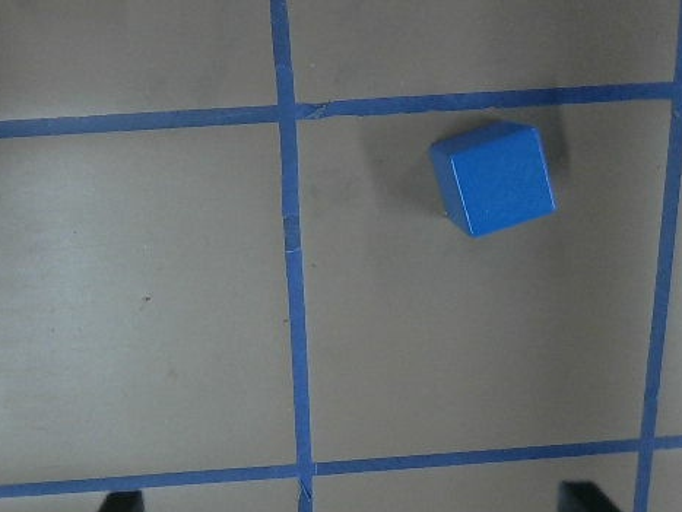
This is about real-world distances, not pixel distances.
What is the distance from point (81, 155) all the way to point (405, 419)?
0.27m

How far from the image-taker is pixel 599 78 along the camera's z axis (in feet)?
1.35

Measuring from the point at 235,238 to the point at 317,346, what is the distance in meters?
0.09

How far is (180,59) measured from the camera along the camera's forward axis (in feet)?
1.26

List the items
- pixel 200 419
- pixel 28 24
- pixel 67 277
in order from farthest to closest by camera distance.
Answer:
pixel 200 419 > pixel 67 277 > pixel 28 24

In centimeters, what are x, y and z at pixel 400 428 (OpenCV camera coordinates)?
(4.0, 11.6, 46.0)

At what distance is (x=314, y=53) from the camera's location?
1.281ft

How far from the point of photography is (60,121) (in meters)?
0.38

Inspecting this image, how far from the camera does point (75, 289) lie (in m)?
0.41

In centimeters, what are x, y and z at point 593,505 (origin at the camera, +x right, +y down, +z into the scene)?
(4.9, 4.8, 13.4)

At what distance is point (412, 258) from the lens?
0.43 metres

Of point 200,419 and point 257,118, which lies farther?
point 200,419

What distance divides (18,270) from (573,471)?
393 mm

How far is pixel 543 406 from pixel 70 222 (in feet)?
1.08

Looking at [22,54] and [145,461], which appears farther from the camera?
[145,461]

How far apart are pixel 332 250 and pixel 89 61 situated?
0.588ft

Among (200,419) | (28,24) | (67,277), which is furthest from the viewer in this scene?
(200,419)

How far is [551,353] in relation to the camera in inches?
17.97

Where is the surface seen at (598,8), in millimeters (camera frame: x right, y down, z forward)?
(148, -143, 401)

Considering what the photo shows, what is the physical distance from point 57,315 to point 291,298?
5.77 inches

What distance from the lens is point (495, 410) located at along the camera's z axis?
464 mm

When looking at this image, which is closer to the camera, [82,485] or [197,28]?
[197,28]

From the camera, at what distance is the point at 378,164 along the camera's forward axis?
1.348 feet
